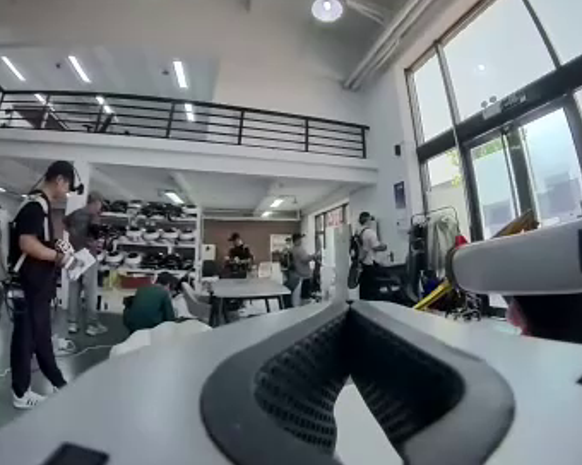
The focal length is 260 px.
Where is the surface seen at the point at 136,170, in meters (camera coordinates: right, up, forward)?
(-2.618, 0.935, 4.080)

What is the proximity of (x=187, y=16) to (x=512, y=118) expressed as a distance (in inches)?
242.51

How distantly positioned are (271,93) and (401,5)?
2.917 m

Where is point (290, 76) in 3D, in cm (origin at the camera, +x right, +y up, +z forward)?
(-12.3, 313.8, 464.9)

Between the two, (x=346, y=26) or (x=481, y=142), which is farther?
(x=346, y=26)

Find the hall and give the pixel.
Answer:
(33, 276)

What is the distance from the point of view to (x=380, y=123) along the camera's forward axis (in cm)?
437.9

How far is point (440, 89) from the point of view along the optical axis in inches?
127.03

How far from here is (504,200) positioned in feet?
8.018

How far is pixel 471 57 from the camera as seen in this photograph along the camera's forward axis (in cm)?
251.1

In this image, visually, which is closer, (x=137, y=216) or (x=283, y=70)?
(x=137, y=216)

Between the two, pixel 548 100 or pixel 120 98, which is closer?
pixel 548 100

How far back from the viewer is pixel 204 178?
4.637 meters

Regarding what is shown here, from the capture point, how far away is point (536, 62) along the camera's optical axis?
5.377 ft

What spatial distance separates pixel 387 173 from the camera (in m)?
4.289

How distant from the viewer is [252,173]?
4217mm

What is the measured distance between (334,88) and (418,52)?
193.3 centimetres

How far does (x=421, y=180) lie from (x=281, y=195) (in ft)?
10.470
